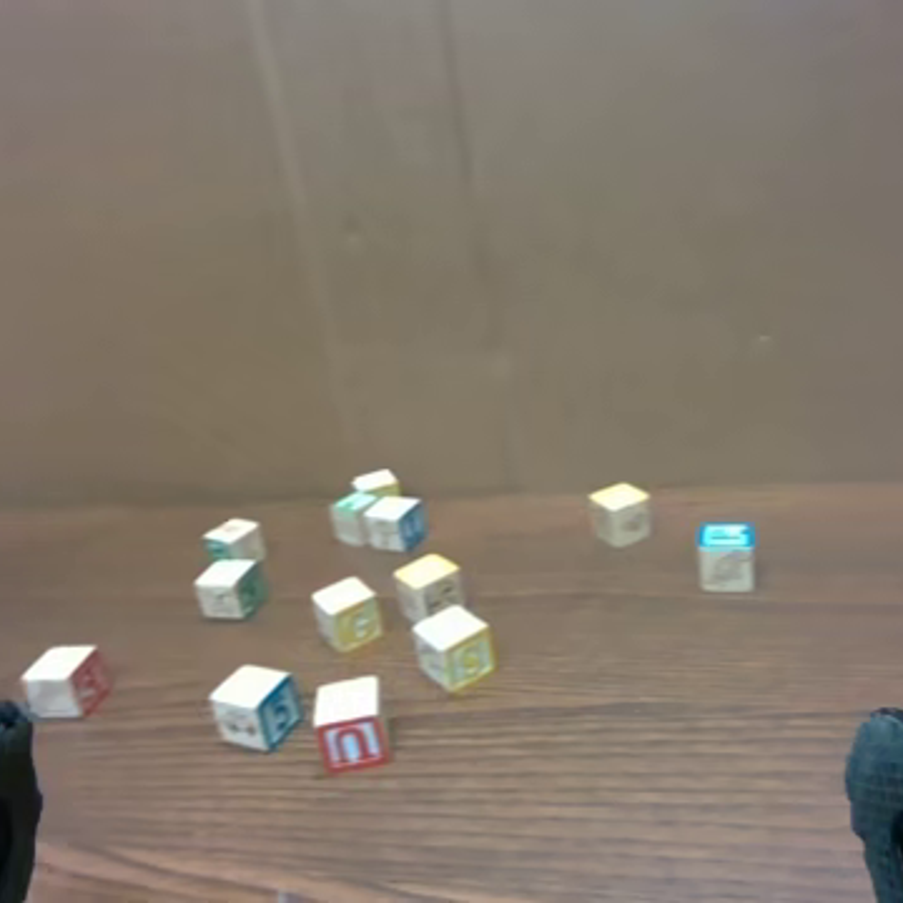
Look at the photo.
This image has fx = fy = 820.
the blue-faced cube located at (x=728, y=543) left-right relation to gripper: Right.
axial distance tip to the blue-faced cube located at (x=728, y=543): 33.8 centimeters.
